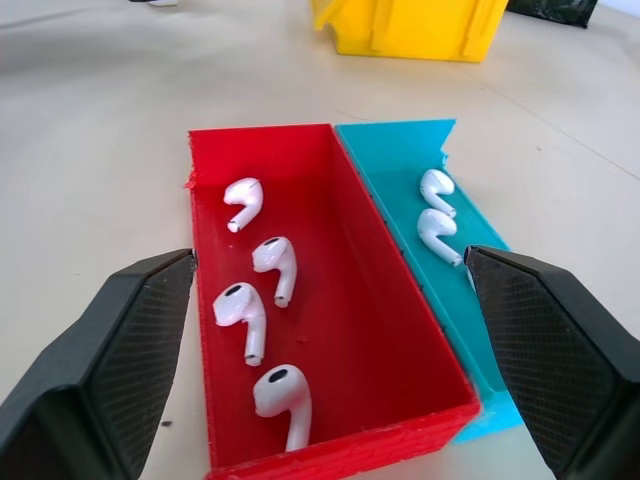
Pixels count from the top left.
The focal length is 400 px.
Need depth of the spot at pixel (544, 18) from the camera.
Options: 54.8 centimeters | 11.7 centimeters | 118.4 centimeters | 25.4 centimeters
54.8 centimeters

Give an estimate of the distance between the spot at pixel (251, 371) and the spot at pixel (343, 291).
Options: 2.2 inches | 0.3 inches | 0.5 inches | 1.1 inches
2.2 inches

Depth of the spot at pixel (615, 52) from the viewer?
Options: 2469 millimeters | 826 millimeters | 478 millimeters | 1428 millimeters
478 millimeters

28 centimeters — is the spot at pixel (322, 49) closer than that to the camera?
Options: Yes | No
No

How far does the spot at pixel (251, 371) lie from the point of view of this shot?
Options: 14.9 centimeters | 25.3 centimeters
14.9 centimeters

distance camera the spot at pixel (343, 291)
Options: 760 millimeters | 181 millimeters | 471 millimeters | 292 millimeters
181 millimeters

